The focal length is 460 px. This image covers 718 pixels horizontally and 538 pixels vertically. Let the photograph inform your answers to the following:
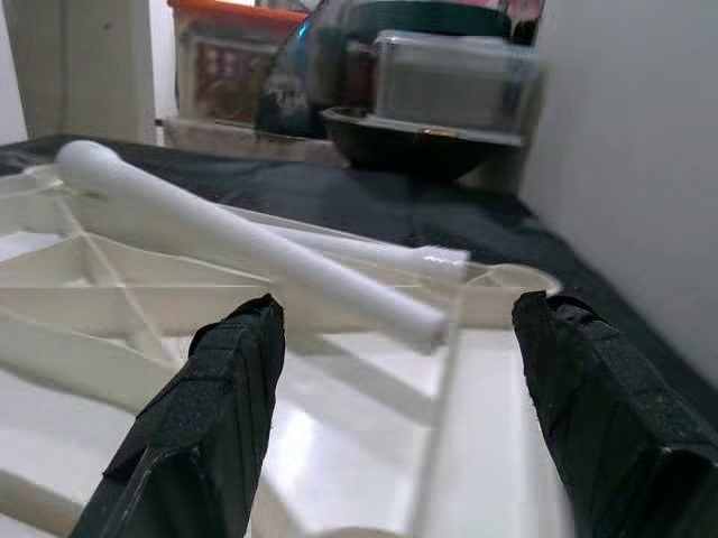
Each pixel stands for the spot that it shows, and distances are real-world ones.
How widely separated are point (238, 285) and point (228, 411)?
22.5 cm

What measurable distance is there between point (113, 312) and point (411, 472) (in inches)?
7.48

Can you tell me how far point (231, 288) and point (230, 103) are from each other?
3.036 feet

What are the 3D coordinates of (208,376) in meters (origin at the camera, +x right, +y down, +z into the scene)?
(-0.023, 0.018, 0.069)

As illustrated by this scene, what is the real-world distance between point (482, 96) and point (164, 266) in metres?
0.61

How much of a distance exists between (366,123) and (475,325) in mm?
541

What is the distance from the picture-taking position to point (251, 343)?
0.263 feet

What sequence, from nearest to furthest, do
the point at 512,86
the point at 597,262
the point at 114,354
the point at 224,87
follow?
the point at 114,354 < the point at 597,262 < the point at 512,86 < the point at 224,87

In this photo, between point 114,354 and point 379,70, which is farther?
point 379,70

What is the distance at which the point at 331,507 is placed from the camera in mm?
175

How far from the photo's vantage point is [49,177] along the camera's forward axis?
0.43m

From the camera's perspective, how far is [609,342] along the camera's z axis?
76 millimetres

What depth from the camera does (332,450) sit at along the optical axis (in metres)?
0.20

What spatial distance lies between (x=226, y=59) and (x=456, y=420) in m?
1.05

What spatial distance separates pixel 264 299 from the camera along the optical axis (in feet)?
0.32

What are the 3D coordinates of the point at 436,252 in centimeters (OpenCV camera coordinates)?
(5.9, -0.8, 33.8)

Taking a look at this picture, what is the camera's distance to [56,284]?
1.005 feet

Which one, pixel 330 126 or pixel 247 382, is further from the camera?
pixel 330 126

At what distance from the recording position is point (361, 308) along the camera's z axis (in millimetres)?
235

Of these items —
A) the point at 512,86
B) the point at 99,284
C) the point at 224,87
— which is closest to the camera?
the point at 99,284

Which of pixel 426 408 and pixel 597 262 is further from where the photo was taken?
pixel 597 262

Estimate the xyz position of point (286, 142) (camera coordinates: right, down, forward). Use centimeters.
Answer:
(-17.0, -28.5, 107.0)

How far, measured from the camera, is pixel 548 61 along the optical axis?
691mm
